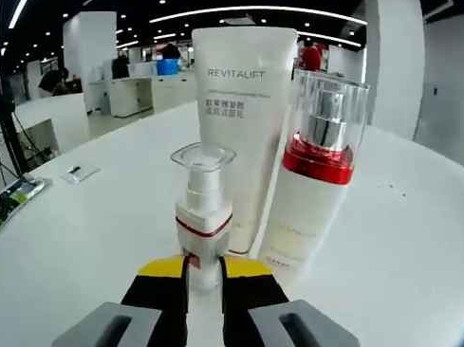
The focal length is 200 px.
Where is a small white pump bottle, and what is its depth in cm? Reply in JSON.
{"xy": [202, 220], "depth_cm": 9.6}
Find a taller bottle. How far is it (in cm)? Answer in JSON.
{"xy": [321, 173], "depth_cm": 8.0}
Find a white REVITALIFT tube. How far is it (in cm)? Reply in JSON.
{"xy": [245, 124], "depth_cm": 10.0}
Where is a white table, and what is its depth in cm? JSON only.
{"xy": [70, 248], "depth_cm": 17.3}
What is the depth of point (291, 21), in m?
4.002
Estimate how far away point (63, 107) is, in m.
1.423
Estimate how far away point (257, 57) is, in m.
0.086
